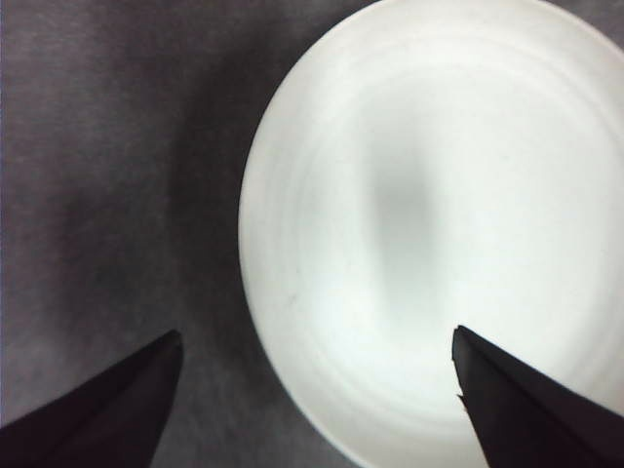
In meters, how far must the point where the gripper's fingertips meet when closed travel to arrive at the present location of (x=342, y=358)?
0.063

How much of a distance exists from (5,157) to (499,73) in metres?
0.210

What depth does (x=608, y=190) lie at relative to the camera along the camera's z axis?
0.698 feet

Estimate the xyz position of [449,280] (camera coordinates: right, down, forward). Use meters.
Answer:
(0.058, 0.020, 0.197)

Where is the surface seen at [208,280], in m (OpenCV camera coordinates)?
(-0.045, 0.019, 0.180)

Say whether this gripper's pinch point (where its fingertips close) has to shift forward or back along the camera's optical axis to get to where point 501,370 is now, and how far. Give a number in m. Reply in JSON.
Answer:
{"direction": "back", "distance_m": 0.029}

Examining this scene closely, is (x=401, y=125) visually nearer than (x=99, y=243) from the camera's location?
No

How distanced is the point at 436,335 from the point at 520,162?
89 millimetres

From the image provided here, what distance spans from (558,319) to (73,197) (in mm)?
214

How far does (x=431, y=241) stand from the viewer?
0.197 m

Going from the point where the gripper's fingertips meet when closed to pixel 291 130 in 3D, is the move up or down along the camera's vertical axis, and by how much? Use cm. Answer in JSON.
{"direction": "up", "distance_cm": 7.0}

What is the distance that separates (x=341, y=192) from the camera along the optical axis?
0.190 metres

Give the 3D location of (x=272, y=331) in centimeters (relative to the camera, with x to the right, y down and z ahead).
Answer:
(-1.7, 3.5, 16.2)

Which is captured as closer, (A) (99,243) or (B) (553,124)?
(A) (99,243)

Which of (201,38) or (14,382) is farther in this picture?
(201,38)

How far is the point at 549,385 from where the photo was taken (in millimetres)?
88

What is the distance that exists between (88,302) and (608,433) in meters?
0.170

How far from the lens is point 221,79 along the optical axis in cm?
18.8

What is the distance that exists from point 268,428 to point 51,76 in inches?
6.52

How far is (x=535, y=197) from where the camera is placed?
0.206 m

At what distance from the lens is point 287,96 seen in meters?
0.167

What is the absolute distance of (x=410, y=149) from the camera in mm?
198

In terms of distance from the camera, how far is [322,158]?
18.6cm

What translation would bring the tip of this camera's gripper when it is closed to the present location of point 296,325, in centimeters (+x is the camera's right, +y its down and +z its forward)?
(-1.0, 0.6, 5.1)
